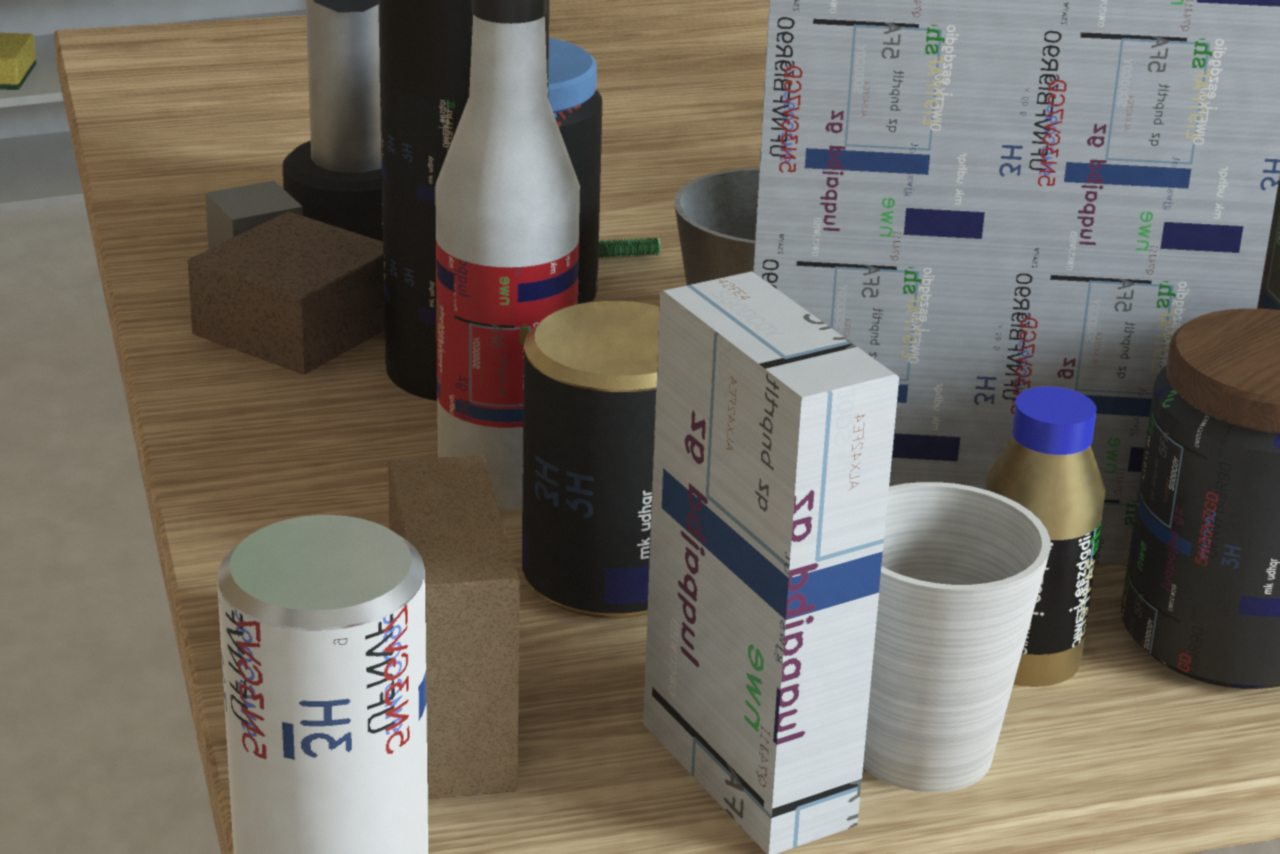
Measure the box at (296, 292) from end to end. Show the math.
True size ≈ 9.8 cm
Opposite edges: (190, 258), (384, 321)
Size in the image = √((384 - 190)² + (321 - 258)²) = 204 px
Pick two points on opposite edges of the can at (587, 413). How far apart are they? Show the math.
True size ≈ 12.5 cm
Opposite edges: (580, 614), (592, 302)
Size in the image = √((592 - 580)² + (614 - 302)²) = 312 px
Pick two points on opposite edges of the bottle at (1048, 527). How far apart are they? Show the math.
True size ≈ 11.8 cm
Opposite edges: (1033, 388), (1066, 679)
Size in the image = √((1066 - 1033)² + (679 - 388)²) = 293 px
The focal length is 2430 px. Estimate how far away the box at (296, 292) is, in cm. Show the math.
Depth = focal length × true size / size in the image = 2430 × 9.8 / 204 = 116.7 cm
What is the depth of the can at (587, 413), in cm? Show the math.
Depth = focal length × true size / size in the image = 2430 × 12.5 / 312 = 97.4 cm
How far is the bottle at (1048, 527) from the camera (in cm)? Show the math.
Depth = focal length × true size / size in the image = 2430 × 11.8 / 293 = 97.9 cm
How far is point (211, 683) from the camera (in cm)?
92.9
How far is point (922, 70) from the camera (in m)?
0.93
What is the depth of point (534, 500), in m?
0.97
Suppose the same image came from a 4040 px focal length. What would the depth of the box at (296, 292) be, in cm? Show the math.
Depth = focal length × true size / size in the image = 4040 × 9.8 / 204 = 194.1 cm
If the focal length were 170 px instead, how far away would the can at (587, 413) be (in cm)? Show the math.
Depth = focal length × true size / size in the image = 170 × 12.5 / 312 = 6.8 cm
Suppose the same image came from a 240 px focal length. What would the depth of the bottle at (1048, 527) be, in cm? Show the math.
Depth = focal length × true size / size in the image = 240 × 11.8 / 293 = 9.7 cm
